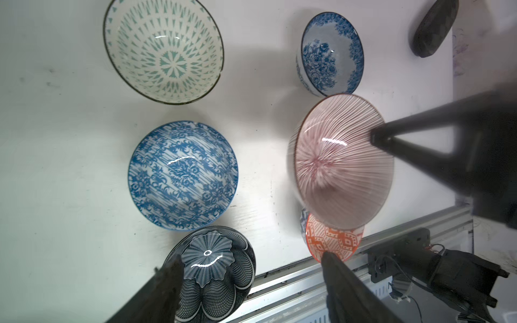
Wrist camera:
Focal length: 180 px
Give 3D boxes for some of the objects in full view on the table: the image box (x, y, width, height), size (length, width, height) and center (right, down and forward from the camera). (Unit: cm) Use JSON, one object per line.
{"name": "blue floral bowl", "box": [128, 121, 110, 110], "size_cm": [11.6, 11.5, 5.3], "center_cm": [-9.1, 1.4, 23.4]}

